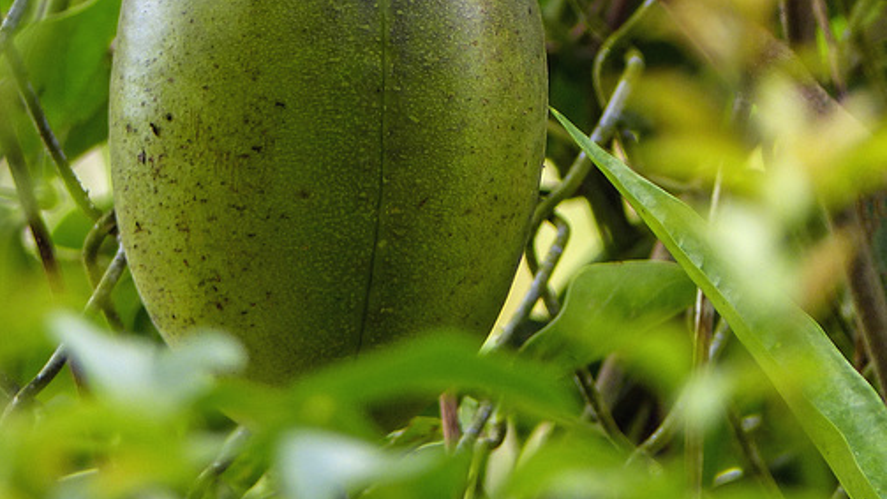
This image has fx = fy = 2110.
For the point at (x=4, y=312) and the point at (x=325, y=44), whose distance to the camera is larger? -> point at (x=325, y=44)
At what distance from the camera does the point at (x=484, y=166) appear? (Unit: meters) Number only. -> 0.336
Measure how far the green fruit at (x=328, y=80) and the sunlit leaf at (x=611, y=311) are from each other. (Unit: meters) Number only. -> 0.075
Let me know the depth of the sunlit leaf at (x=611, y=311). (Unit: meters) Number only. -> 0.368
Range to the green fruit at (x=328, y=80)? (Unit: meters) Number only. -> 0.329
What's the z-distance of the point at (x=187, y=182) from the camera? (Unit: meters) Number only. -> 0.334
